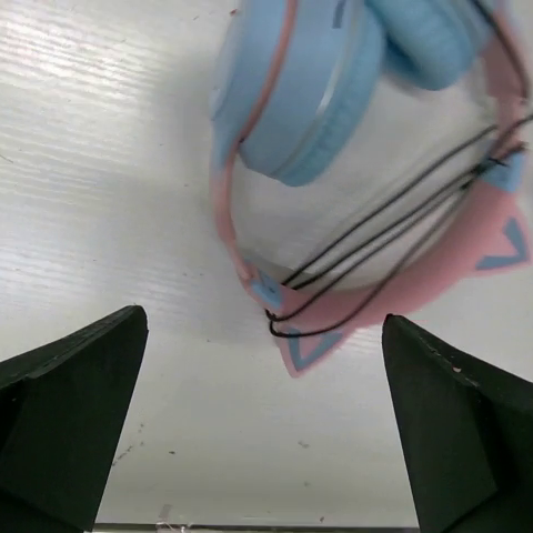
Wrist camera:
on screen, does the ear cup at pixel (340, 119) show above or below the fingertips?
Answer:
The ear cup at pixel (340, 119) appears above the fingertips in the image.
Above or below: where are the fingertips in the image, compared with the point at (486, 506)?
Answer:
The fingertips appear above the point at (486, 506) in the image.
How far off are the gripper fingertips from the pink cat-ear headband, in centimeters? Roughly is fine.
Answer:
The distance from the fingertips to the pink cat-ear headband is 9 centimetres.
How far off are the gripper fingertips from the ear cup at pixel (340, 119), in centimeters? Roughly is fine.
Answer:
The distance from the fingertips to the ear cup at pixel (340, 119) is 8 centimetres.
